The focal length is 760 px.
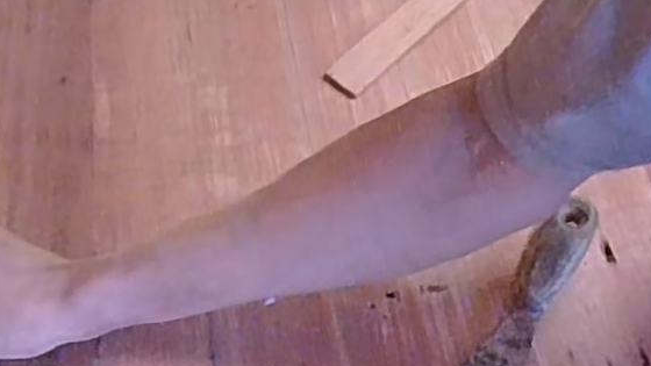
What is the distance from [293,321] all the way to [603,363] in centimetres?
18.9

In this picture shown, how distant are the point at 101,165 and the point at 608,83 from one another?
1.160 feet

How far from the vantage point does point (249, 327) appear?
465mm

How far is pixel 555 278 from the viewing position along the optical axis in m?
0.461

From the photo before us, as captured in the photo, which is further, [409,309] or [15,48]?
[15,48]

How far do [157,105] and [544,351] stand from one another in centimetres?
31.7

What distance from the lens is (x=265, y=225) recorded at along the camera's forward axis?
0.400m

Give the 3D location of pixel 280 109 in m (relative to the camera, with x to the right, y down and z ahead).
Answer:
(-0.032, -0.053, 0.554)

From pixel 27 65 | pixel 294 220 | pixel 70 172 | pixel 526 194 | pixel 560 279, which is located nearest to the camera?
pixel 526 194

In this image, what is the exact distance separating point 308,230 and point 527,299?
0.155 meters

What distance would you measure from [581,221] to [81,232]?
32.1 centimetres

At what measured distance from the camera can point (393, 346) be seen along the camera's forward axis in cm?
46.0

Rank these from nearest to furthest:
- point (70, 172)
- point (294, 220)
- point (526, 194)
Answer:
point (526, 194) → point (294, 220) → point (70, 172)

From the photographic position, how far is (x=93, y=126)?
0.548 metres

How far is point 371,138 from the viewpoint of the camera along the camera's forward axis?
0.396 meters

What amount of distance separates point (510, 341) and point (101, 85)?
344mm

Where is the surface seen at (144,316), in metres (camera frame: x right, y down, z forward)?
(-0.101, 0.075, 0.426)

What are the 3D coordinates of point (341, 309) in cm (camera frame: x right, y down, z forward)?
(1.0, 7.9, 47.2)

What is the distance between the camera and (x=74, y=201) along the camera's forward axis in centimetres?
51.3

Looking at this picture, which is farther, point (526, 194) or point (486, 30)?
point (486, 30)

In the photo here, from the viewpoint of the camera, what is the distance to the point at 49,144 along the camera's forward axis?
0.539 meters

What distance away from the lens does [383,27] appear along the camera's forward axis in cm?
59.1

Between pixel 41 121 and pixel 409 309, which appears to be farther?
pixel 41 121
